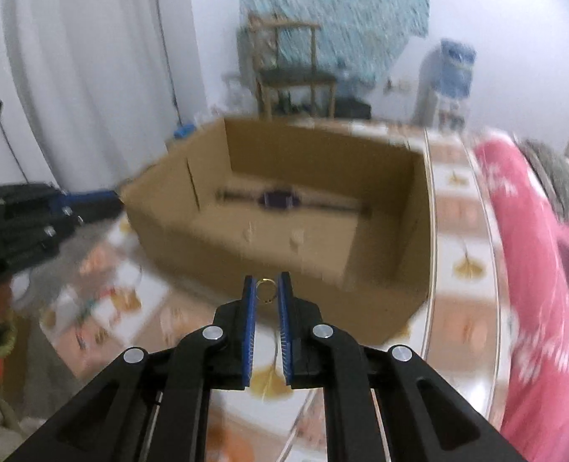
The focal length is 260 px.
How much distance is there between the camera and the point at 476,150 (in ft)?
1.705

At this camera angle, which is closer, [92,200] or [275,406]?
[92,200]

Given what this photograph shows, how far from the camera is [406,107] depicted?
1.614 metres

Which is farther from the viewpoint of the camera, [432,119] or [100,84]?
[432,119]

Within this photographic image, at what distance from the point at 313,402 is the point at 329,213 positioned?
256 mm

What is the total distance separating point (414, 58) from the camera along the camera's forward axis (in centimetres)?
133.3

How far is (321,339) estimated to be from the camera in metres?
0.075

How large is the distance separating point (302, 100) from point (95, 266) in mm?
1891

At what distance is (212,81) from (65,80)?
99.7 centimetres

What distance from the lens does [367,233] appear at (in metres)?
0.349

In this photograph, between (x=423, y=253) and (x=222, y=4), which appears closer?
(x=423, y=253)

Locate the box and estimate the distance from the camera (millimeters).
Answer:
(388,274), 301 millimeters

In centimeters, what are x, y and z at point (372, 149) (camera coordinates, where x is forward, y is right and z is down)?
(32.5, 12.1, -10.9)

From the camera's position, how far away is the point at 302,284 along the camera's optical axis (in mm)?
198

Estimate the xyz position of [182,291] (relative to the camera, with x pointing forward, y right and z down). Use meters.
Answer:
(0.290, -0.122, 0.074)

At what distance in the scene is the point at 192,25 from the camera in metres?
1.140

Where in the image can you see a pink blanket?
(531, 279)

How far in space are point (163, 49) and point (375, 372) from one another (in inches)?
74.06

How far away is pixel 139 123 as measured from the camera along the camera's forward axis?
1270 mm
